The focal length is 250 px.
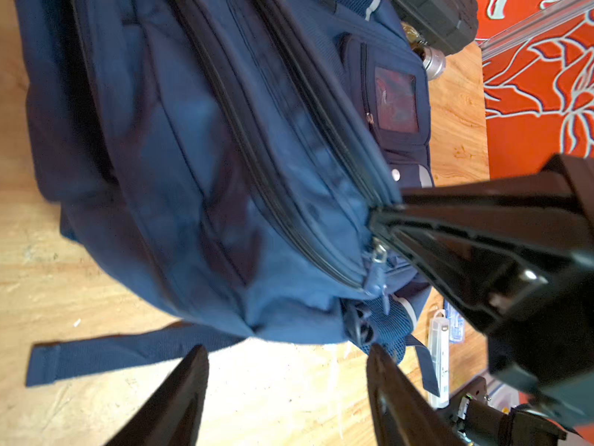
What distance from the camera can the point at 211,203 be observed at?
0.137 meters

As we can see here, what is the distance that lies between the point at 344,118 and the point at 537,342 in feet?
0.421

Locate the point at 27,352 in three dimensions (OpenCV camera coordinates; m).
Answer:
(-0.179, 0.080, 0.161)

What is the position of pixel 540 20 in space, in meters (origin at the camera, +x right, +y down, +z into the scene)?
(0.579, -0.451, 0.608)

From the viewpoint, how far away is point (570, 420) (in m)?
0.110

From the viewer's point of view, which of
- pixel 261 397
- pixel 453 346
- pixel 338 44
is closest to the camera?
pixel 261 397

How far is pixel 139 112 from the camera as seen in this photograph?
12.5 centimetres

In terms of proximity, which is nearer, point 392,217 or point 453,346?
point 392,217

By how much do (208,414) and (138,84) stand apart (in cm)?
25.1

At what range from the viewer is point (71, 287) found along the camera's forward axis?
0.174 m

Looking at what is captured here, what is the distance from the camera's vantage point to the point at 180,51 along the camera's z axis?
127 millimetres

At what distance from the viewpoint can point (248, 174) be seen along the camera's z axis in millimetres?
127

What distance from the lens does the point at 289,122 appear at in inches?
4.86

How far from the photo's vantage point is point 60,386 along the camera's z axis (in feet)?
0.557

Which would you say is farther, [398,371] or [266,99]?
[266,99]

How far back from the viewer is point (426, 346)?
17.29 inches

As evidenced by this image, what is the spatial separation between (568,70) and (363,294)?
81.4cm

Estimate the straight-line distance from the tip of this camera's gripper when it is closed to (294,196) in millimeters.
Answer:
64

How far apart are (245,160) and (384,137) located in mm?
259

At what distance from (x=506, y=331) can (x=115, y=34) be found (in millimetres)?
238

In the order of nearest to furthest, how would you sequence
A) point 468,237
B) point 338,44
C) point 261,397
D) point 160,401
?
point 160,401, point 468,237, point 261,397, point 338,44

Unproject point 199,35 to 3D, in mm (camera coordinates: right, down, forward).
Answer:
(-49, -88, 121)

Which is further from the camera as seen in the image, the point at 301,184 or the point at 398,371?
the point at 301,184

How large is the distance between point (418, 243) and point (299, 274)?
0.066 metres

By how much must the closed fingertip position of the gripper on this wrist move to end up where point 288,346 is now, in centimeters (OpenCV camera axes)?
(-0.4, 8.0, 18.5)

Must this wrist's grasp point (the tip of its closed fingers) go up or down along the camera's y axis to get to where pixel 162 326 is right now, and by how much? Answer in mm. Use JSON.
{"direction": "down", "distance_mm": 33}

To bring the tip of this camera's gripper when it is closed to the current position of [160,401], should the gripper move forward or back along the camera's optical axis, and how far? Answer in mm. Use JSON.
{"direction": "back", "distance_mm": 27}
